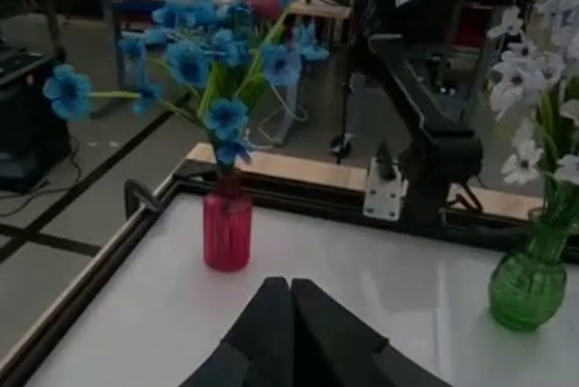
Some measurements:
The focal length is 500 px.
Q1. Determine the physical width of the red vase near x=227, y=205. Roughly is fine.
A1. 6 centimeters.

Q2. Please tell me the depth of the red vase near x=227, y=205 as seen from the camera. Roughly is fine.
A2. 59 centimeters.

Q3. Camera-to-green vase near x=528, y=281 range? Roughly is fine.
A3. 52 centimeters.

